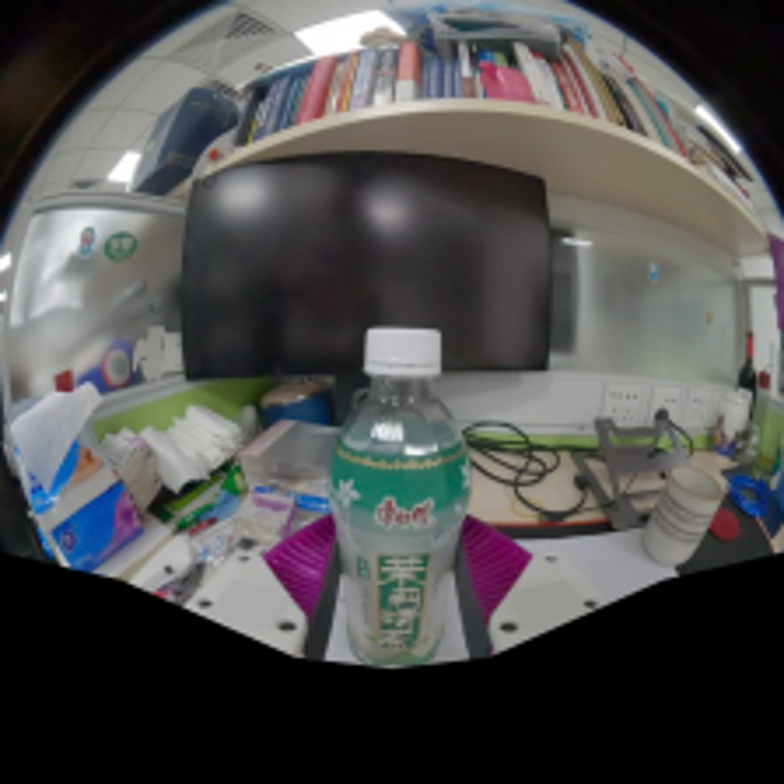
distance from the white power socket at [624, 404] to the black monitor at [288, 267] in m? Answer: 0.591
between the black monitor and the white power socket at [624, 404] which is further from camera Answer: white power socket
